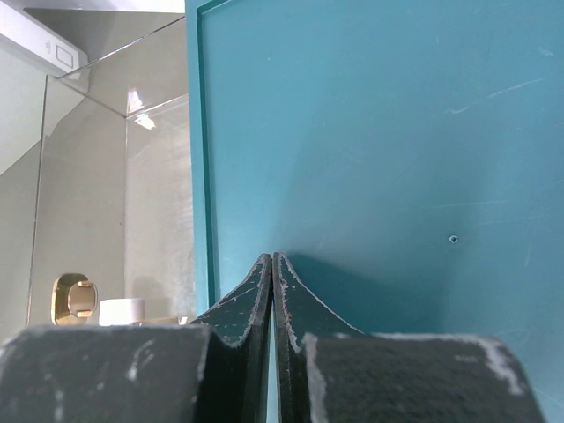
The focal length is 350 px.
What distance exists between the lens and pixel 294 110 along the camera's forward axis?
0.163 m

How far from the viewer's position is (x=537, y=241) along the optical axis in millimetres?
123

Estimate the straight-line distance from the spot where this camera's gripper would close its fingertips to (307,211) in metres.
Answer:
0.027

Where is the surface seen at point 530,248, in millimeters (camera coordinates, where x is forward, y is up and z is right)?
(123, -12, 90)

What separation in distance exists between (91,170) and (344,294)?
23.6cm

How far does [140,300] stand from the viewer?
10.10 inches

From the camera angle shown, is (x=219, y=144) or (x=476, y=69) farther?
(x=219, y=144)

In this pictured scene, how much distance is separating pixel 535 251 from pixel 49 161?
0.969 ft

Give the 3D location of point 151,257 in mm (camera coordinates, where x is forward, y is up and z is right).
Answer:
(279, -35, -106)

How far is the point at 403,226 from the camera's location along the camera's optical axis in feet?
0.454

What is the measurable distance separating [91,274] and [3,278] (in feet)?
0.983

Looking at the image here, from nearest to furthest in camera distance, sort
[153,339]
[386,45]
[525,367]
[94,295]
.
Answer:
[153,339] → [525,367] → [386,45] → [94,295]

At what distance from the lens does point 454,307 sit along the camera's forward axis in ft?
0.425

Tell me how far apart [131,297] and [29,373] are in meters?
0.273

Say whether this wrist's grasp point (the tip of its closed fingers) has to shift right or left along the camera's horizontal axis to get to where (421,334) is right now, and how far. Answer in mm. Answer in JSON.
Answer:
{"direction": "right", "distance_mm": 57}

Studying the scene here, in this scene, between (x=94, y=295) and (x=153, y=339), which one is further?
(x=94, y=295)

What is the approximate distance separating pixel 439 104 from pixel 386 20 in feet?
0.152

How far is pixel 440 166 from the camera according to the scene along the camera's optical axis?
0.138 m

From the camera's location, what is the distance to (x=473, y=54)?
13.9 centimetres

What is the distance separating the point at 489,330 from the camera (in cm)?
12.4

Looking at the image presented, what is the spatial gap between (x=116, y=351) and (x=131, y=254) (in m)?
0.279

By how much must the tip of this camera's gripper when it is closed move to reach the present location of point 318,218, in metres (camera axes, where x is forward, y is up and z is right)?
(0.003, 0.018, 0.020)

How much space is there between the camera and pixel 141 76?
1.026 ft

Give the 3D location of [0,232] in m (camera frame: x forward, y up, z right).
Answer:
(0.477, -0.025, -0.394)

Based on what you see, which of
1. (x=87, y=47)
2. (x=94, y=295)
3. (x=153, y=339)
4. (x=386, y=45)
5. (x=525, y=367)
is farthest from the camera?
(x=87, y=47)

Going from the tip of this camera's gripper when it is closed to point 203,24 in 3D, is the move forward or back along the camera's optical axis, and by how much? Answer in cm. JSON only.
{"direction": "forward", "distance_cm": 4.4}
